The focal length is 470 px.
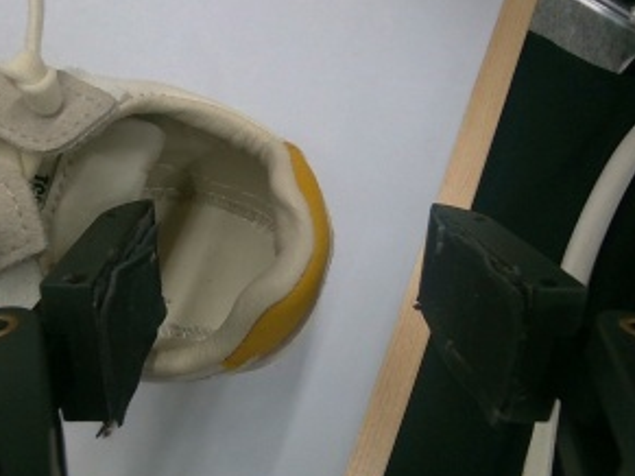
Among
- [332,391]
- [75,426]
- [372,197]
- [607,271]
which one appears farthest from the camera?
[607,271]

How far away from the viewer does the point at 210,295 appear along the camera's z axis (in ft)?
0.420

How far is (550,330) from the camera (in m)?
0.080

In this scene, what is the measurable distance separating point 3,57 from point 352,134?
0.412ft

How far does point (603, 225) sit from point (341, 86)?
0.583 feet

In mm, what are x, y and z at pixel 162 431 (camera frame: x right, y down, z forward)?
(-46, 58, 135)

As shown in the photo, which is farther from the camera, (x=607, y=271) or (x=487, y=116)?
(x=607, y=271)

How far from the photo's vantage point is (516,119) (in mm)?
293

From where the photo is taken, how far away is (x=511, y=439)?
0.239m

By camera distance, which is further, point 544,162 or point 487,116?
point 544,162

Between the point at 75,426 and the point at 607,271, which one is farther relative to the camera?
the point at 607,271

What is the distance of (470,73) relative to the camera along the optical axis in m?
0.208

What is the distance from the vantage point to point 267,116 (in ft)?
0.567

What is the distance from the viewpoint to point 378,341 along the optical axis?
165 millimetres

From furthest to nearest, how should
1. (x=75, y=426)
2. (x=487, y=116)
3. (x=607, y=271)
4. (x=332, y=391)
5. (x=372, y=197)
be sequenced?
(x=607, y=271)
(x=487, y=116)
(x=372, y=197)
(x=332, y=391)
(x=75, y=426)

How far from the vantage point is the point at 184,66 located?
0.550 ft

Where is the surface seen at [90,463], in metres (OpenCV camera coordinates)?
(-0.065, 0.065, 0.127)

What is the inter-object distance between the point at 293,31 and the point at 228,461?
157mm

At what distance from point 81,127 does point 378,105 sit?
126 millimetres

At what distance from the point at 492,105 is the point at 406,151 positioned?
1.93 inches

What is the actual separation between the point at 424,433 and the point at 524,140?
175 millimetres

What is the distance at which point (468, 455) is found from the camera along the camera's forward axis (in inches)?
9.22

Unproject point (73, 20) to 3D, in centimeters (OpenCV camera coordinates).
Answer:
(-8.7, -7.8, 15.9)
